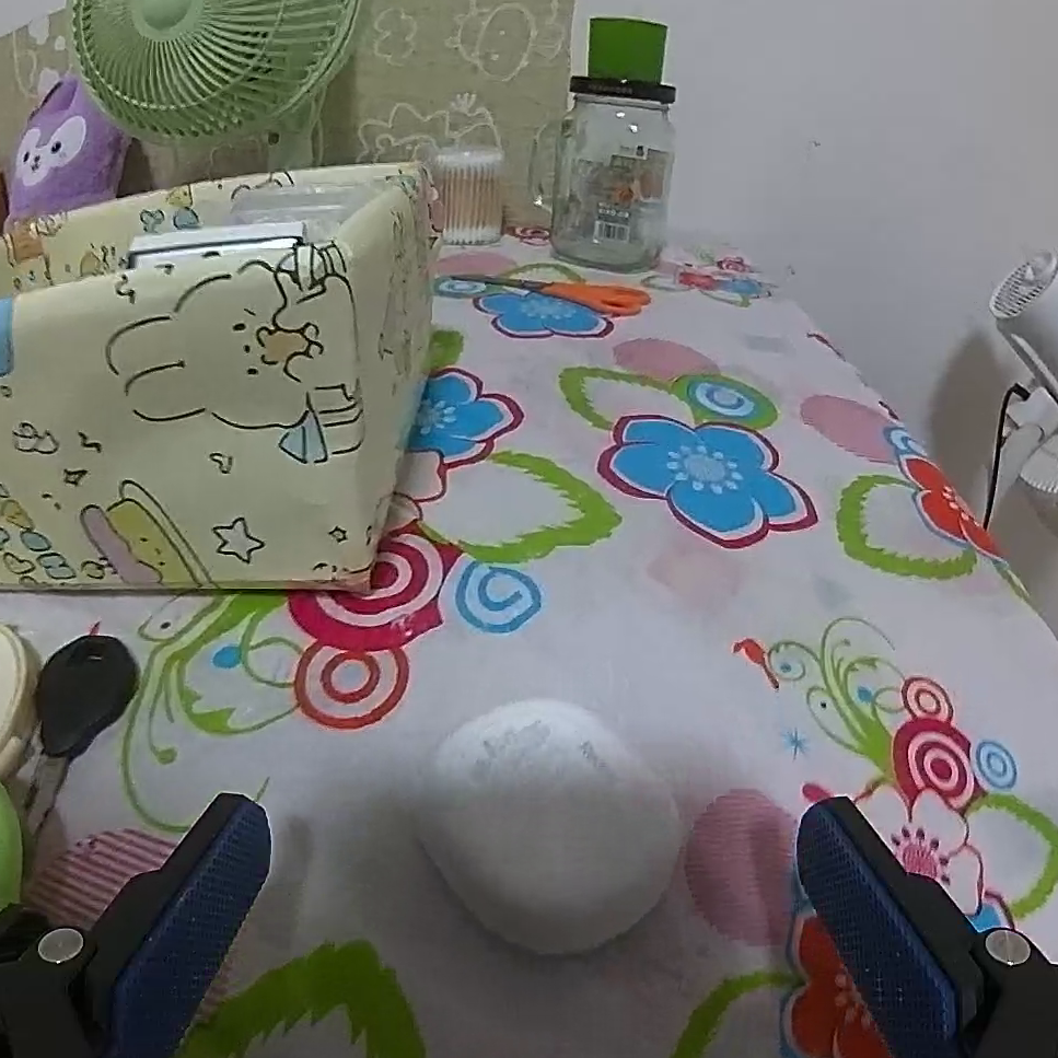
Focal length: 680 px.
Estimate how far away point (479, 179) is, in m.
0.43
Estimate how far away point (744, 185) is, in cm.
49.4
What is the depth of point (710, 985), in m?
0.12
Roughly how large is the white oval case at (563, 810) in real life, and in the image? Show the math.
Actual size ≈ 4.5 cm
Edge pixels: (463, 905), (629, 748)
Size in the image = √((629 - 463)² + (905 - 748)²) = 228 px
